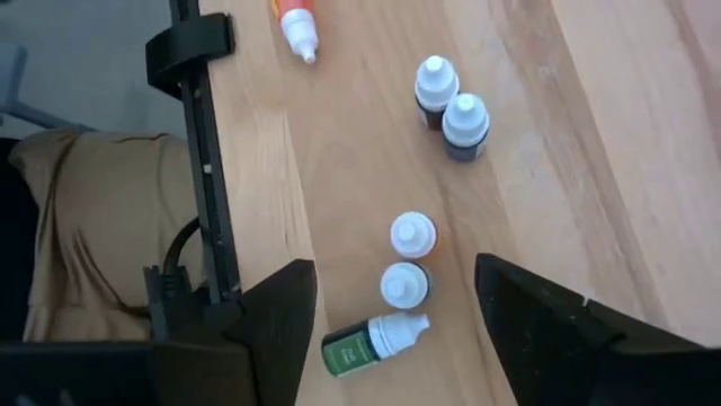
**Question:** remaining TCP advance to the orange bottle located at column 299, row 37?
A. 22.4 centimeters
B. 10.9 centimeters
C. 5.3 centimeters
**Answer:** B

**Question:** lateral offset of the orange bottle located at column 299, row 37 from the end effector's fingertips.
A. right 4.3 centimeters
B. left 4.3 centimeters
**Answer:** B

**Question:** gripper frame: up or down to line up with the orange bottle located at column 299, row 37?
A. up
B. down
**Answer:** A

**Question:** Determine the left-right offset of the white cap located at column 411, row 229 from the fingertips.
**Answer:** Right 0.8 centimeters

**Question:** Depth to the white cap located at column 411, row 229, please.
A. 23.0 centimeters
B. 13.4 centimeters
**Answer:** B

